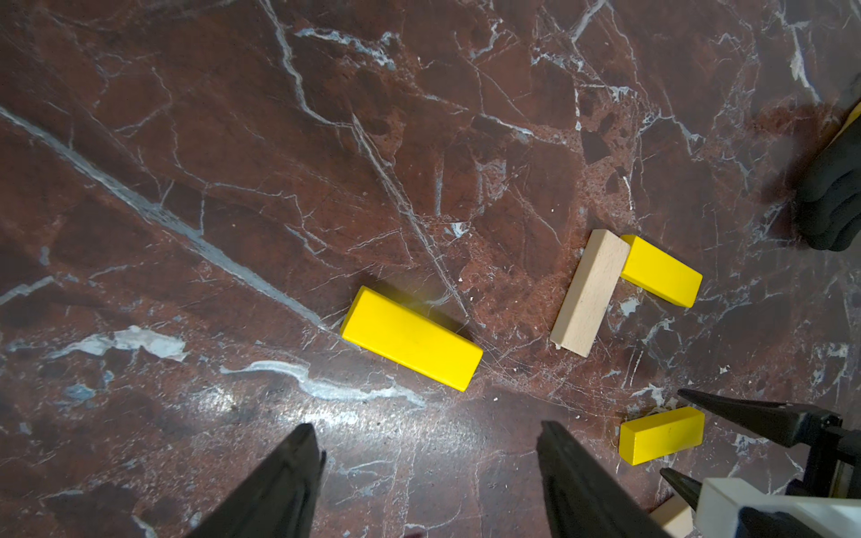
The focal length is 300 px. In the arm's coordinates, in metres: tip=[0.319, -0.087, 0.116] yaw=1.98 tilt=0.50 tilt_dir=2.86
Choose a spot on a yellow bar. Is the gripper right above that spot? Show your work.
Yellow bar: at (384, 327)
Spot straight below the gripper: (379, 344)
Offset right in the image ≈ 0.003 m
Offset up in the image ≈ 0.010 m
Image right, in the arm's axes = (cos(yaw), sin(yaw)) = (cos(1.98), sin(1.98)) = (-0.398, 0.917)
Image up, in the arm's axes = (-sin(yaw), cos(yaw)) = (-0.917, -0.398)
Move = offset right × image right + offset up × image up = 0.003 × (-0.398, 0.917) + 0.010 × (-0.917, -0.398) = (-0.010, -0.001) m
Target = tip + move = (0.319, -0.087) + (-0.010, -0.001) = (0.309, -0.088) m
Length of the move = √((-0.010)² + (-0.001)²) = 0.010 m
Lined up (within 0.02 m)? 0.010 < 0.02, so yes
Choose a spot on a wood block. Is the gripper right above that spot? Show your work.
Wood block: at (605, 253)
Spot straight below the gripper: (379, 344)
Offset right in the image ≈ 0.173 m
Offset up in the image ≈ 0.048 m
Image right, in the arm's axes = (cos(yaw), sin(yaw)) = (cos(1.98), sin(1.98)) = (-0.398, 0.917)
Image up, in the arm's axes = (-sin(yaw), cos(yaw)) = (-0.917, -0.398)
Move = offset right × image right + offset up × image up = 0.173 × (-0.398, 0.917) + 0.048 × (-0.917, -0.398) = (-0.113, 0.140) m
Target = tip + move = (0.319, -0.087) + (-0.113, 0.140) = (0.206, 0.053) m
Length of the move = √((-0.113)² + 0.140²) = 0.180 m
Lined up (within 0.02 m)? 0.180 ≥ 0.02, so no
